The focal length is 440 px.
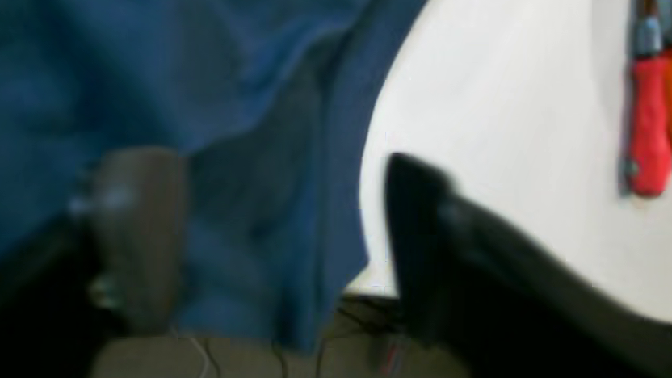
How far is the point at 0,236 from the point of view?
0.137 m

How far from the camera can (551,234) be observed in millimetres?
275

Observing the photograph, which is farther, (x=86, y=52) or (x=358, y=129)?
(x=358, y=129)

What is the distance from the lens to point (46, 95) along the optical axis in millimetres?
143

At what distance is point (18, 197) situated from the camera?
139mm

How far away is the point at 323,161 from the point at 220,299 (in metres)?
0.073

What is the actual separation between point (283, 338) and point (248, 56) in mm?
123

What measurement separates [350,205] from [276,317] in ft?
0.199

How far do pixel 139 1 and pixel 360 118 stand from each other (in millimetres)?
99

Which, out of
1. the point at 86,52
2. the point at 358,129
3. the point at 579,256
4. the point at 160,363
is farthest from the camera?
the point at 160,363

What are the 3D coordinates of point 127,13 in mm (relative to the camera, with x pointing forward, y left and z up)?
(147, 71, 60)

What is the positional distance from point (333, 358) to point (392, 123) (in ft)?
3.284

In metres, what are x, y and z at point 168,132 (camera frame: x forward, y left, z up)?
(0.156, 0.061, 0.021)

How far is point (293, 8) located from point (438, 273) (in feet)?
0.440

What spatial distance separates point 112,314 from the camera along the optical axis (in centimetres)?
7.8

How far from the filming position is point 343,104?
0.195 metres

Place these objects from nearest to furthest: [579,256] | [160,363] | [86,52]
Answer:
[86,52] → [579,256] → [160,363]

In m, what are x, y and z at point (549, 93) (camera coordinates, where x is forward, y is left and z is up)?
(0.256, -0.113, 0.051)

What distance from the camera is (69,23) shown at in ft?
0.458

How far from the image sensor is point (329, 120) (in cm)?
19.1

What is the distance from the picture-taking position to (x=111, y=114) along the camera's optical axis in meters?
0.150

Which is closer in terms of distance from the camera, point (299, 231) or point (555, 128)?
point (299, 231)

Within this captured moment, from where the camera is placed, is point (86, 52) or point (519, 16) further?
point (519, 16)
